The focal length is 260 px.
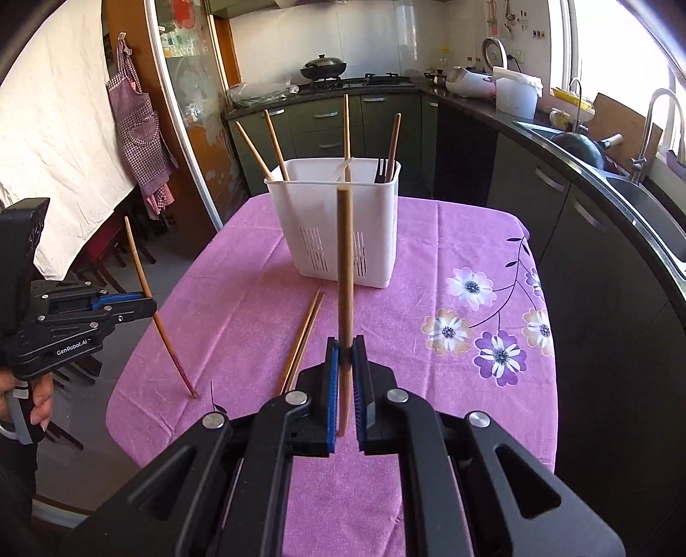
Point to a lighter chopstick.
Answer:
[344, 265]

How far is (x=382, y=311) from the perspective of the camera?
32.9 centimetres

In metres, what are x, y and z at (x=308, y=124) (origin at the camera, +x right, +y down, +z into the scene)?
(-0.212, -1.020, 1.481)

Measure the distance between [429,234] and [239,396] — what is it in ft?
1.215

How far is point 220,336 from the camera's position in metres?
0.329

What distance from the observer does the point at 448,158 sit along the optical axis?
1.247 meters

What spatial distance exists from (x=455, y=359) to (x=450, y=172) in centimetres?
130.8

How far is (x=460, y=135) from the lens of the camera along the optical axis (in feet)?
3.369

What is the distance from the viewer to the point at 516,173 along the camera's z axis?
706 millimetres

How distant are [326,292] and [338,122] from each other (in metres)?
1.532

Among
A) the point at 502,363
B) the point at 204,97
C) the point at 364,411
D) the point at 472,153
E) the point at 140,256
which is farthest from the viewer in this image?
the point at 140,256

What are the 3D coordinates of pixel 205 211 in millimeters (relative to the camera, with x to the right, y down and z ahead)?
(-733, -387, 1264)

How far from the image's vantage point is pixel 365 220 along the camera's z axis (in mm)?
270

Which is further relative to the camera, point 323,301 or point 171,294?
point 171,294

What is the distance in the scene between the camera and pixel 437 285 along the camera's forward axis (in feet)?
1.132

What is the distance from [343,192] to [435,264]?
313 millimetres

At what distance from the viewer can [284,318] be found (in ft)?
1.112

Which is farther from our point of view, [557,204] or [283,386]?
[557,204]
